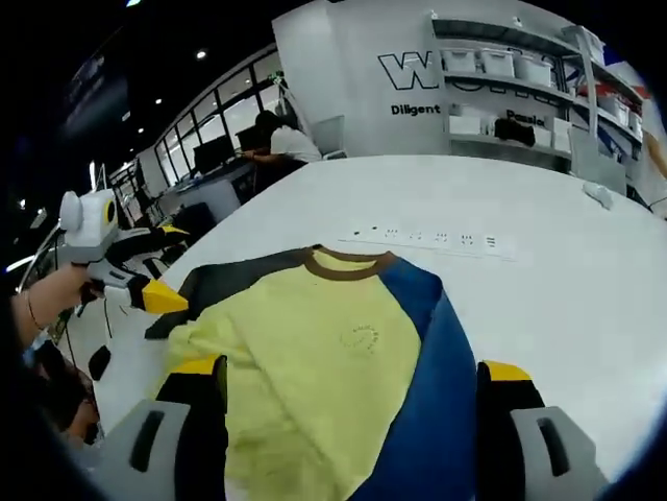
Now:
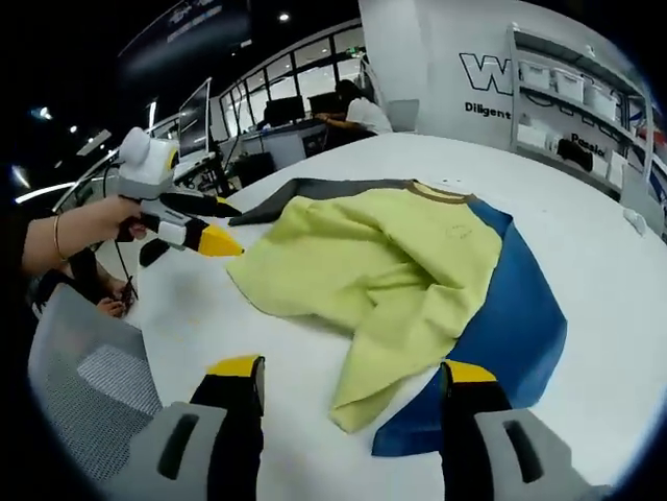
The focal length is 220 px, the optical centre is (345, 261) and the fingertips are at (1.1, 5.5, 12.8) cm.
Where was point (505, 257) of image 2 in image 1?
[422, 371]
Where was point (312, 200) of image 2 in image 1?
[194, 325]
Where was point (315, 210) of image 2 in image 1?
[196, 339]
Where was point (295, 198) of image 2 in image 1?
[177, 326]
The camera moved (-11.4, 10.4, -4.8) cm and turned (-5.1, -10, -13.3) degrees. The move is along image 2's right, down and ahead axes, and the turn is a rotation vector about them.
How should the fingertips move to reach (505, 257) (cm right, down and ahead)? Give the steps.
Same point in image 1: (422, 371)
Lens distortion: too large to triangulate
Depth by eye ~ 20.6 cm
Right of the camera ~ 18.6 cm
Down from the camera ~ -0.5 cm
From the fingertips = (right, down, depth) - fingertips = (18.6, -0.5, 20.6) - (1.1, 5.5, 12.8) = (17.5, -6.0, 7.8) cm
Would closing now pinch that exact spot? no
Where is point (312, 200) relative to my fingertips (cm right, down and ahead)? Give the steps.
Same point in image 1: (194, 325)
Lens distortion: too large to triangulate
Depth by eye ~ 29.3 cm
Right of the camera ~ -4.6 cm
Down from the camera ~ -8.4 cm
From the fingertips = (right, down, depth) - fingertips = (-4.6, -8.4, 29.3) - (1.1, 5.5, 12.8) = (-5.7, -13.9, 16.5) cm
Would closing now pinch that exact spot? no
